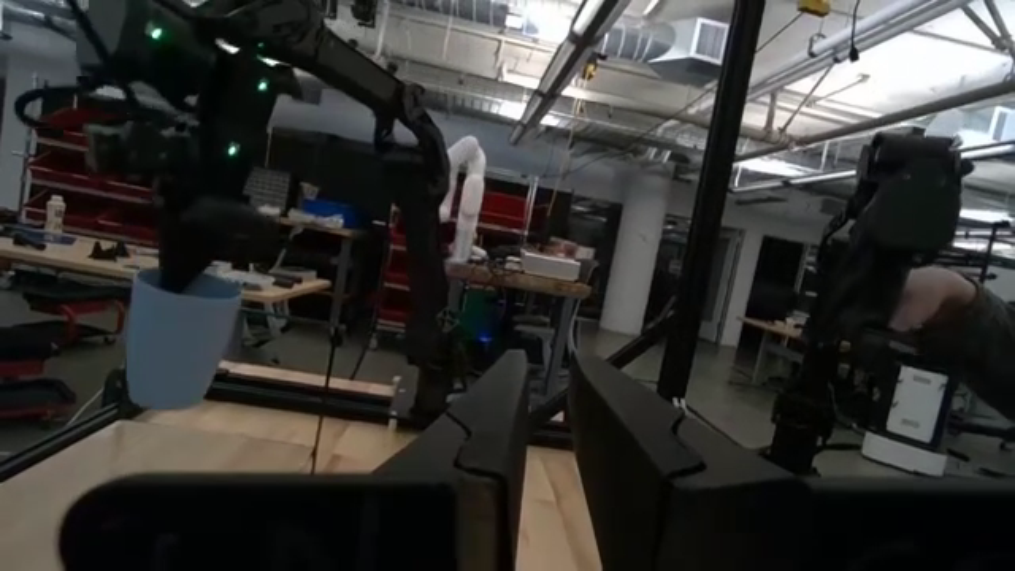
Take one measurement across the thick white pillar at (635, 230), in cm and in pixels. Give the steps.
Physical size ≈ 157.3 cm
Edge pixels: (621, 331), (643, 174)
Size in the image = sqrt((643 - 621)^2 + (331 - 174)^2) = 159 px
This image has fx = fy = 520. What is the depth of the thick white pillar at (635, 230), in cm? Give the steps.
Depth = focal length * physical size / size in the image = 520 * 157.3 / 159 = 514.4 cm
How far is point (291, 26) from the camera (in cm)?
41.5
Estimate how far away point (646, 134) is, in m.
5.074
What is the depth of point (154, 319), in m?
0.385
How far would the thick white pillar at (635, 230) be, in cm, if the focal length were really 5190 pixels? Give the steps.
Depth = focal length * physical size / size in the image = 5190 * 157.3 / 159 = 5134.5 cm
